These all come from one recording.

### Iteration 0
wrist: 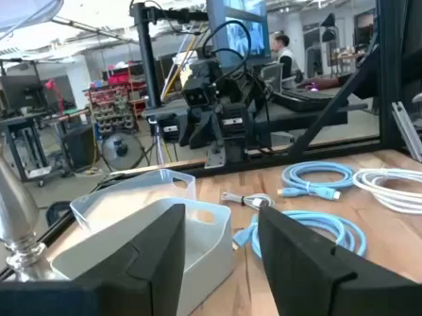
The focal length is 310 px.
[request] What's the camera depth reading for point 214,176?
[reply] around 29.9 inches

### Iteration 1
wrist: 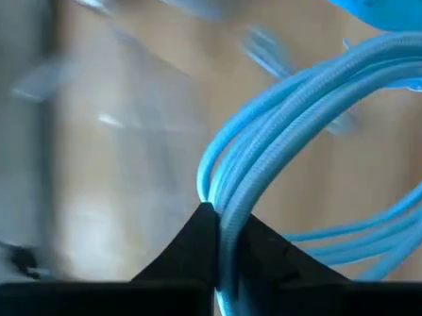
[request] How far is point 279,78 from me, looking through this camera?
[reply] around 10.5 inches
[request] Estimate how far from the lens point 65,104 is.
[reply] around 15.9 inches
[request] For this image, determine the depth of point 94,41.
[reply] around 14.8 inches

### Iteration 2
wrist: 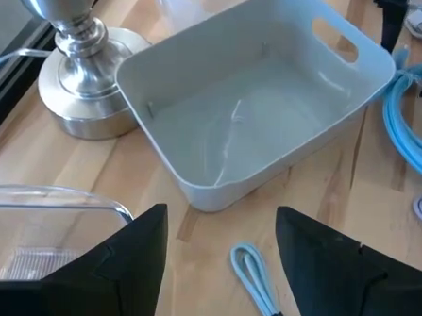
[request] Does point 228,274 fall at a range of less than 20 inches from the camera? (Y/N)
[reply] Y

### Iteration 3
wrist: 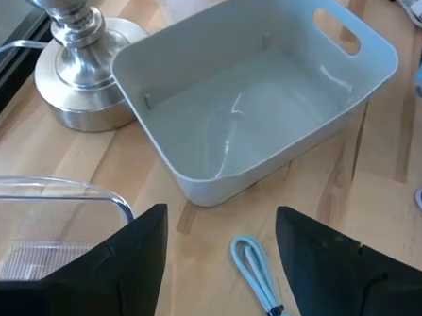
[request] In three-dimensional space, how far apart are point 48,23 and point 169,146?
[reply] around 8.8 inches
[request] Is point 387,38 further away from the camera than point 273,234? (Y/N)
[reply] Y

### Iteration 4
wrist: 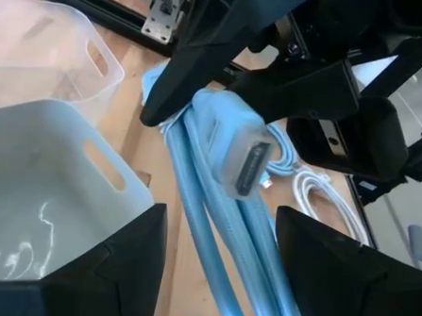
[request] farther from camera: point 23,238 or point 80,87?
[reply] point 80,87
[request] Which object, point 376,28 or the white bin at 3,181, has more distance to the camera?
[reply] the white bin at 3,181
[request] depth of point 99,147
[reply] around 10.2 inches
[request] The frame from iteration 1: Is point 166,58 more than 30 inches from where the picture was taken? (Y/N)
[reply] N
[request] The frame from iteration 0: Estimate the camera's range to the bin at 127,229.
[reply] around 16.5 inches
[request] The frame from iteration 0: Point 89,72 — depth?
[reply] around 168.2 inches
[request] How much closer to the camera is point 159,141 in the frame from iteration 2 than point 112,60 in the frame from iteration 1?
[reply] 2.3 inches
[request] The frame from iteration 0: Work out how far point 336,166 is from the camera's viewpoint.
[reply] around 26.3 inches
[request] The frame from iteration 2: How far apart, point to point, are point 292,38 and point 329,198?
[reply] around 6.6 inches
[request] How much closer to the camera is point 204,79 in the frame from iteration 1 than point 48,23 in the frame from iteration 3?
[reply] 2.0 inches
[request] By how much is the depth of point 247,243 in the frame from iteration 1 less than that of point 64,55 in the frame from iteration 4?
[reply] 13.3 inches
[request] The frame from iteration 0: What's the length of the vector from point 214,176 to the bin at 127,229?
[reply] around 14.5 inches
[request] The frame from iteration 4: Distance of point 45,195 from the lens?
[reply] around 10.9 inches
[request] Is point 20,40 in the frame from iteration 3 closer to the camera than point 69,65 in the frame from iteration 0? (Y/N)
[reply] Y
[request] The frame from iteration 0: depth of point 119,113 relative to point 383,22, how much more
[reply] around 135.5 inches
